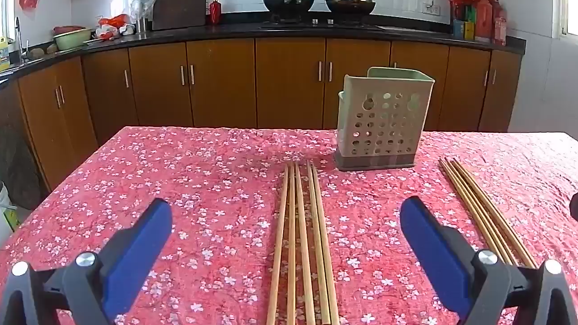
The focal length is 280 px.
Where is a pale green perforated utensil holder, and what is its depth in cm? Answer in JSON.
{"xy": [383, 119], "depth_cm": 36.8}
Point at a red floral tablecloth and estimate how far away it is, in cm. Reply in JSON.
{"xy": [199, 191], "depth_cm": 34.7}
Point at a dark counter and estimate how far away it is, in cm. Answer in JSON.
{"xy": [289, 34], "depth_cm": 139.2}
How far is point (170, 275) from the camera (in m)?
0.216
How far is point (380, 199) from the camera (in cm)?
33.4
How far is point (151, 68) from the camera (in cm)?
141.9
